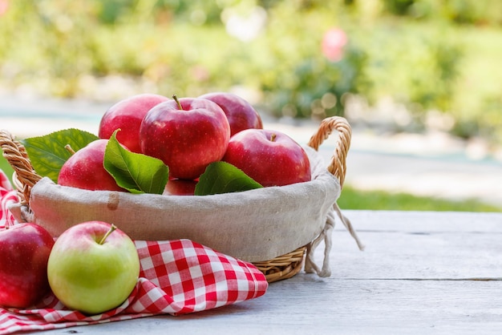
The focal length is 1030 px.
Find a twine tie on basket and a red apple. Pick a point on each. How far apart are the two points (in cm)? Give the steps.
Twine tie on basket: pixel (328, 244), depth ≈ 95.4 cm
Red apple: pixel (185, 135), depth ≈ 91.3 cm
Difference across the image ≈ 16.4 cm
Depth difference = 95.4 - 91.3 = 4.1 cm
Total distance = √(difference across the image² + depth difference²) = √(16.4² + 4.1²) = 16.9 cm
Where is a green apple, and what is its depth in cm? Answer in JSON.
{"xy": [93, 267], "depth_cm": 79.9}
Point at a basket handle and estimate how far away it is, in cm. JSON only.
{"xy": [341, 143], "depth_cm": 94.9}
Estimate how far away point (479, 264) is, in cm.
99.9
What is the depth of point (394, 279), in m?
0.947
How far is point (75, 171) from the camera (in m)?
0.888
